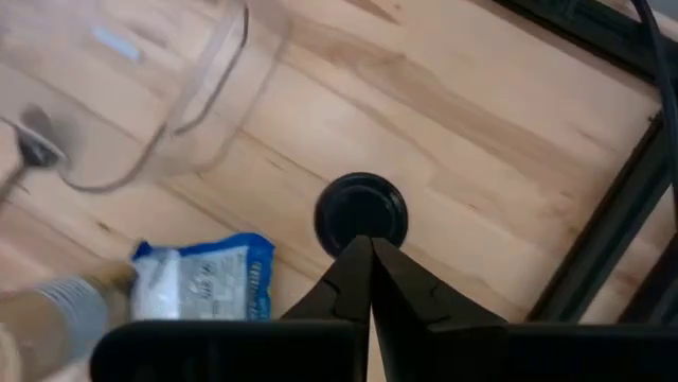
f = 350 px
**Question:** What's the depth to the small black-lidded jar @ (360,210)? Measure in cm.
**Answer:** about 15.9cm

